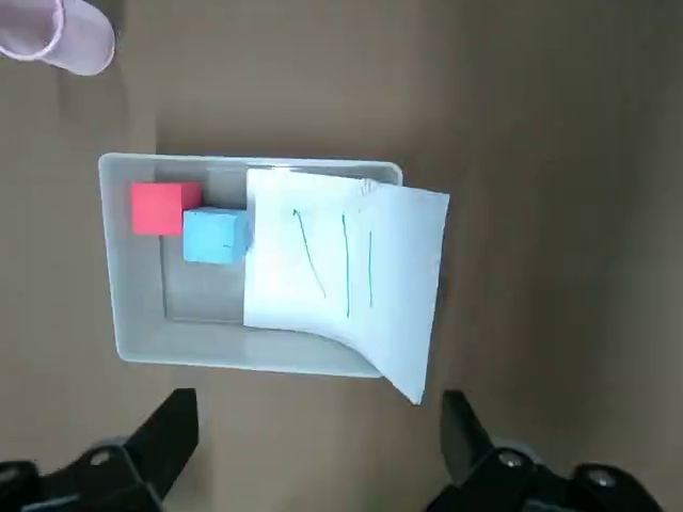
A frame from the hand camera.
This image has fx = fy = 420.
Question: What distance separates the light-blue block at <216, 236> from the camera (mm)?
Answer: 489 millimeters

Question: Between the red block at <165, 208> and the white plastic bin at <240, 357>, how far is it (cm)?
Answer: 19.7 centimeters

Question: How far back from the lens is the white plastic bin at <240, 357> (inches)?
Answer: 19.6 inches

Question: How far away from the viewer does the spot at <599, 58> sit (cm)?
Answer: 47.5 centimeters

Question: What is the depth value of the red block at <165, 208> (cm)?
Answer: 48.1 centimeters

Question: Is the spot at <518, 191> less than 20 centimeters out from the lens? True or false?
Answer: False

